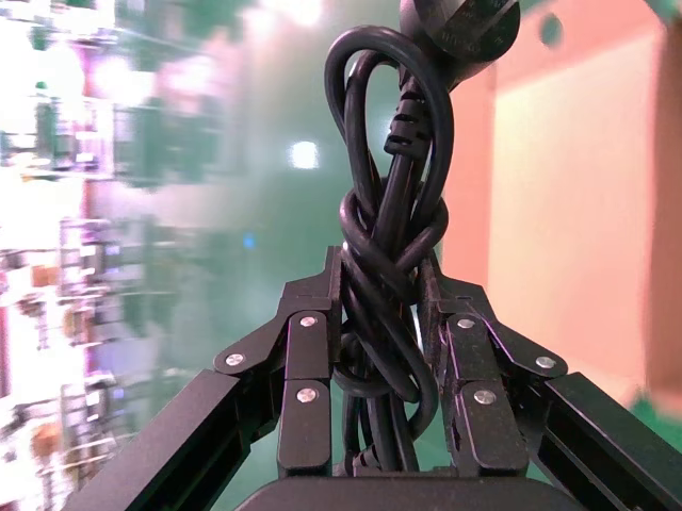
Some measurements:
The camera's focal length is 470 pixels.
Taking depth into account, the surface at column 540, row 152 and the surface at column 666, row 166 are 9.3 cm apart.
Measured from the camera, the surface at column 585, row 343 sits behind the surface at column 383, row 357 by 18.9 cm.
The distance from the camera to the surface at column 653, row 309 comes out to 29.9 cm.
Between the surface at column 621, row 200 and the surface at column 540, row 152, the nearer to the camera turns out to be the surface at column 621, row 200.
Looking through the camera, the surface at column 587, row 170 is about 32.7 cm away.
